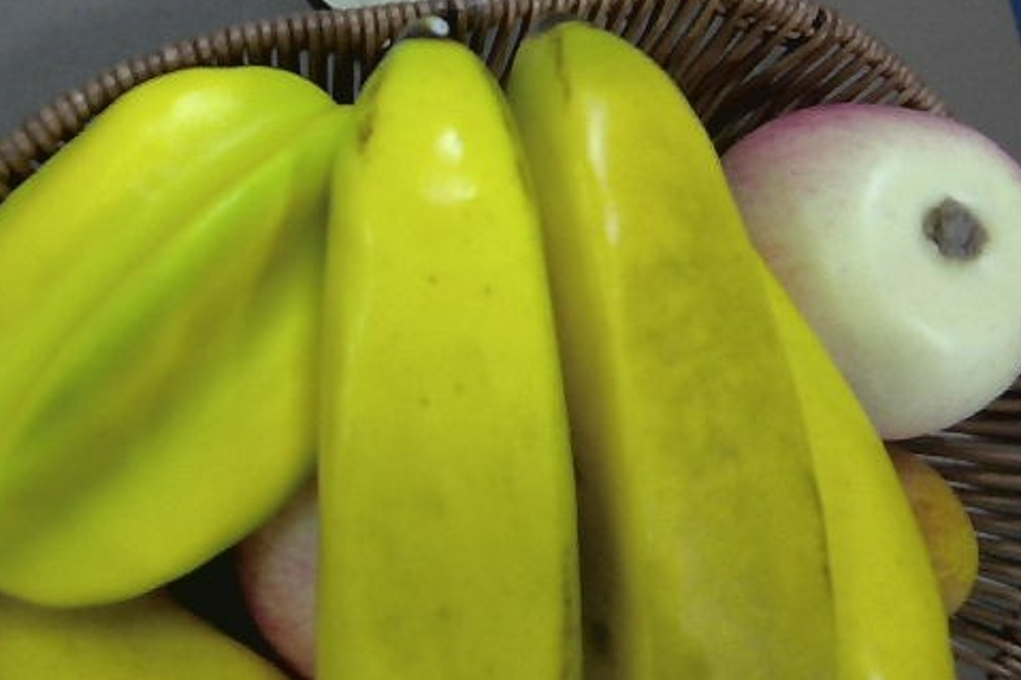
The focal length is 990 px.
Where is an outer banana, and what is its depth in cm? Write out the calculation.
Location: (450, 589)
Endpoints: (322, 378), (559, 378)
Apparent span = 559 − 322 = 237 px
True span ≈ 3.5 cm
Depth = focal length × true span ÷ apparent span = 990 × 3.5 ÷ 237 = 14.6 cm
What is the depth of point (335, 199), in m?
0.154
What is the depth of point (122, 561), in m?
0.161
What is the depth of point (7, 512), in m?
0.152
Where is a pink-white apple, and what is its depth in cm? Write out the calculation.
Location: (900, 227)
Endpoints: (822, 105), (1007, 384)
Apparent span = √((1007 − 822)² + (384 − 105)²) = 335 px
True span ≈ 7.3 cm
Depth = focal length × true span ÷ apparent span = 990 × 7.3 ÷ 335 = 21.6 cm
